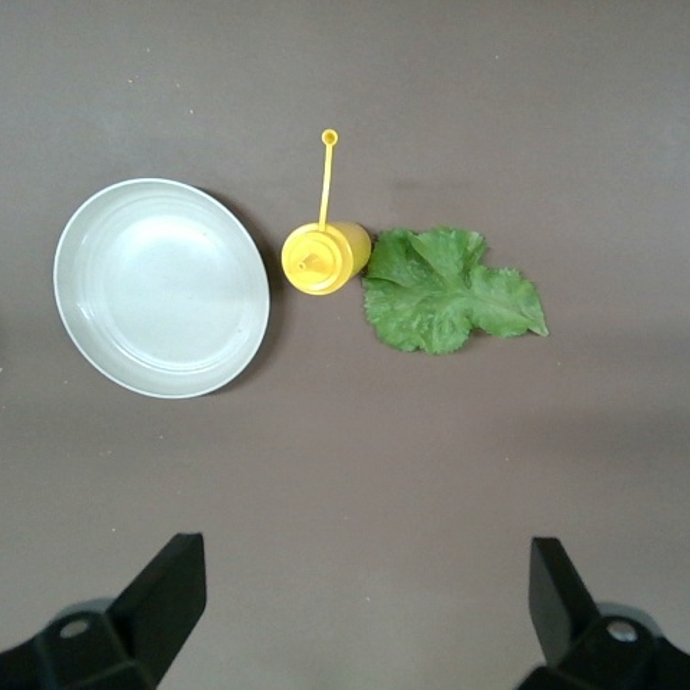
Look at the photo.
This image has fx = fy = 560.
**Which object has the larger distance to the gripper's fingertips, the cream-white plate seen at (x=161, y=281) or the yellow squeeze bottle?**
cream-white plate

**Quick question: if the gripper goes left, does it move away from the lettuce leaf?**
yes

**Suppose the gripper extends 200mm forward. Do the fingertips end up beyond the point level with the lettuce leaf?**
no

